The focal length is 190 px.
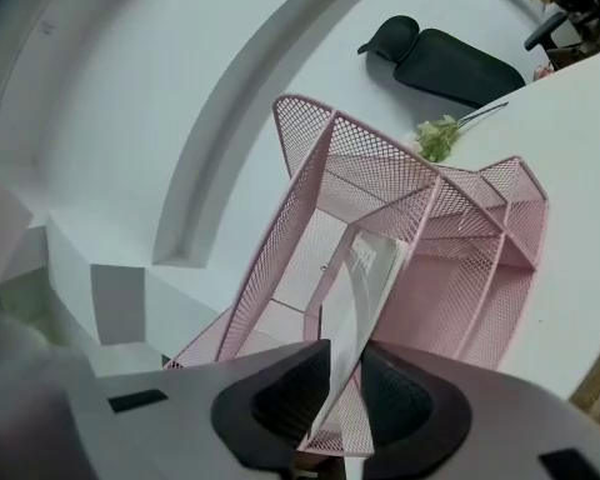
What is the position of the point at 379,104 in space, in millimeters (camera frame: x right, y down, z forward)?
(282, -534, 602)

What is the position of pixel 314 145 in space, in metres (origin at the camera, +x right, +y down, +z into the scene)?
(0.008, -0.061, 0.116)

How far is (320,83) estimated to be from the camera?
2.045 ft

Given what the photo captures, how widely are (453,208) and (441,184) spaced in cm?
3.1

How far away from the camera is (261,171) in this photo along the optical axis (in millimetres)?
712

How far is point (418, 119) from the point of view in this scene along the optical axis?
583 millimetres

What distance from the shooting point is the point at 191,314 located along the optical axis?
649 millimetres

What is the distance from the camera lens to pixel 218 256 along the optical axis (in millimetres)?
798

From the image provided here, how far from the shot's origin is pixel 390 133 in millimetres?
614

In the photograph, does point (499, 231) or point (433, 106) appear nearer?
point (499, 231)

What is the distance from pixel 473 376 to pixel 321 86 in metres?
0.872

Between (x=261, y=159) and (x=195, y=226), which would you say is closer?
(x=261, y=159)

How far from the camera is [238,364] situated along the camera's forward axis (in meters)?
0.076

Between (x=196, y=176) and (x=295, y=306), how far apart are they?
0.640 m

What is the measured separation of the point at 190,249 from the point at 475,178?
95.7cm

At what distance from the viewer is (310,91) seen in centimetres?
63.5

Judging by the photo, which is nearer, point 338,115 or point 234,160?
point 338,115
